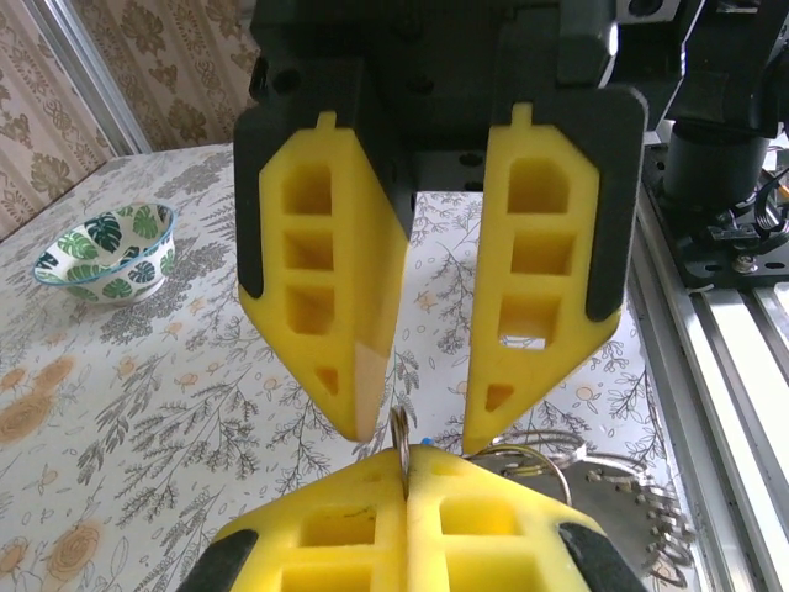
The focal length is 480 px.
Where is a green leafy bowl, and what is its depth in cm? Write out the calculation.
Location: (109, 253)
Edges: (41, 253), (174, 253)
Span in pixels = 174 - 41 = 133 px
Real span ≈ 12.1 cm
Depth = focal length · real span / span in pixels = 480 · 12.1 / 133 = 43.7 cm
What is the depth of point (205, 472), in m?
0.285
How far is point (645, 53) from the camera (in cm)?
10.5
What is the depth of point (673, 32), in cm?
10.1
